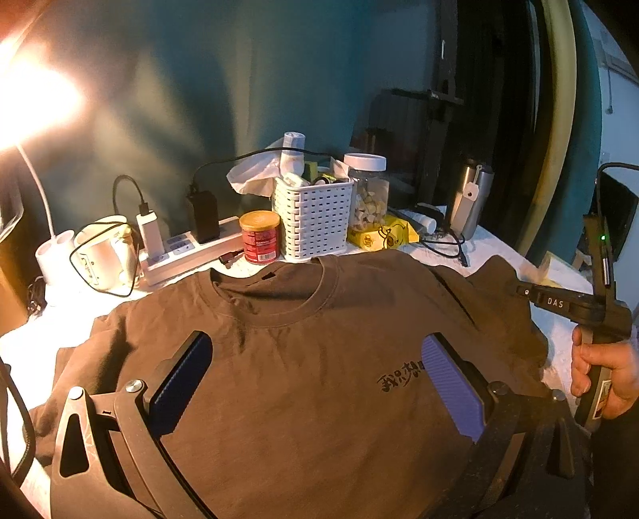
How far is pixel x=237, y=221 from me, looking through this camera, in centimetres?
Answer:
Estimated at 38.2 cm.
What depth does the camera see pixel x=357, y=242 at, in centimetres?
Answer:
Around 39.4 cm.
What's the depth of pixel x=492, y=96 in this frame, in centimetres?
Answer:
Maybe 56.4 cm.
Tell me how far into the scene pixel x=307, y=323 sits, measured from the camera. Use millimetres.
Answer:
Maybe 259 mm.
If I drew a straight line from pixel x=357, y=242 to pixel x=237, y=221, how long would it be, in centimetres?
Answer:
Approximately 19.9 cm.
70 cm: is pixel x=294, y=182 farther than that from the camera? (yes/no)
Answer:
No.
